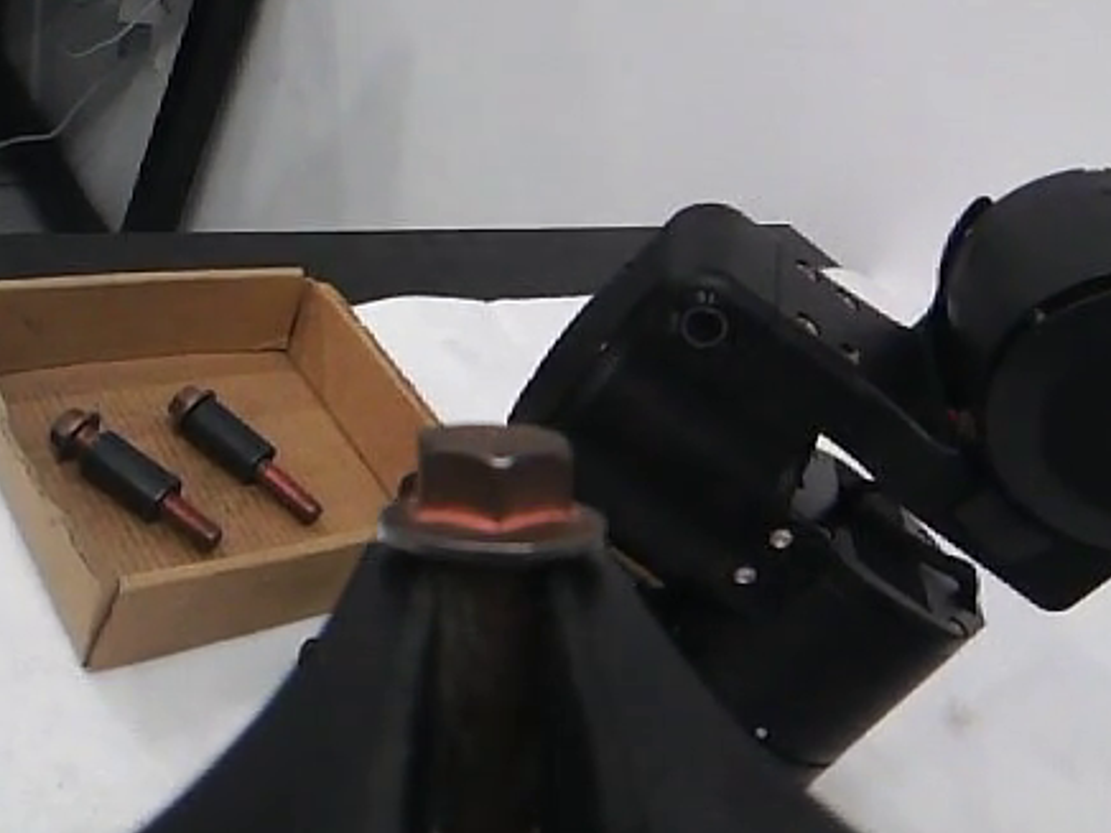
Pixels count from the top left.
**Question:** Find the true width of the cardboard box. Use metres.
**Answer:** 0.165

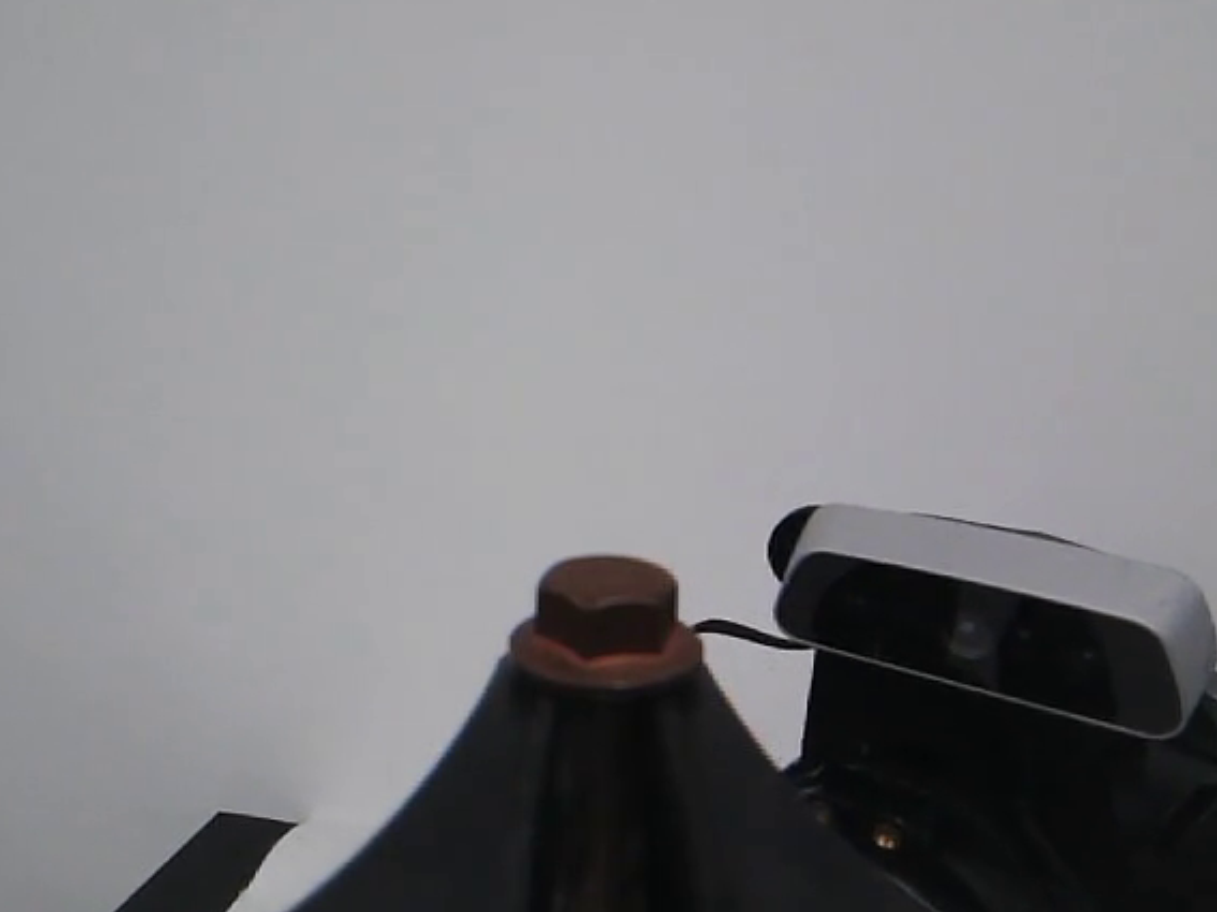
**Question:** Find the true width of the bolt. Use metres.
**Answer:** 0.015

